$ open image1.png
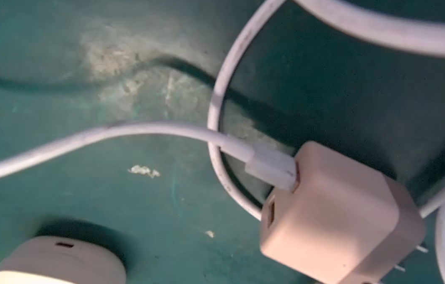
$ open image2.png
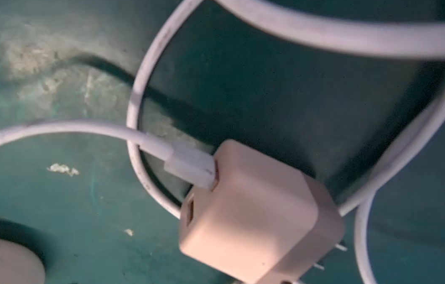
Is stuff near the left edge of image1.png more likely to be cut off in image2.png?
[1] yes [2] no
[1]
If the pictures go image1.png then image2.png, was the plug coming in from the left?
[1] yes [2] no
[2]
